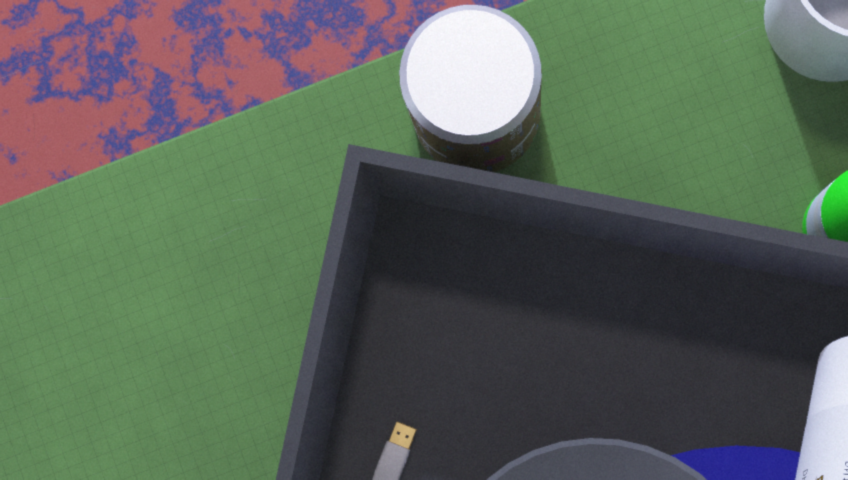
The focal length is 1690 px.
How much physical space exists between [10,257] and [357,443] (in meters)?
0.233

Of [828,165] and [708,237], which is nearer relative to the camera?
[708,237]

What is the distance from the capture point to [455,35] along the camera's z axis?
34.60 inches

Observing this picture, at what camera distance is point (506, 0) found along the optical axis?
1.890 m

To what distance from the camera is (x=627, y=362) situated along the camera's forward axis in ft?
3.144

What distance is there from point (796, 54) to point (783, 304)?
14.1 centimetres

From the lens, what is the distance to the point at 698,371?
0.955m

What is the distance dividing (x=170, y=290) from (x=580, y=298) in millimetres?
238

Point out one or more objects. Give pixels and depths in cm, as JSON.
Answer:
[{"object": "can", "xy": [472, 87], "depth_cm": 87.5}]

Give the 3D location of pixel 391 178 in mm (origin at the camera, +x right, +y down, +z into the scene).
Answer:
(-17, -33, 900)

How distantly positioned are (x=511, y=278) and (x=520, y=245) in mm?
20

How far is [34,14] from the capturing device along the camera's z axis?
1923 millimetres

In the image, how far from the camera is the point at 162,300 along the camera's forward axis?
38.72 inches

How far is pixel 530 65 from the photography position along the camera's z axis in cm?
87.4

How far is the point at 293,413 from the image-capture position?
0.850 meters

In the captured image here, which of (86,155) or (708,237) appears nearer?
(708,237)

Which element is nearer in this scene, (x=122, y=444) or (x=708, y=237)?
(x=708, y=237)

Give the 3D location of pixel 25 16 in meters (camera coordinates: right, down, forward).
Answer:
(-0.454, -0.255, 1.923)
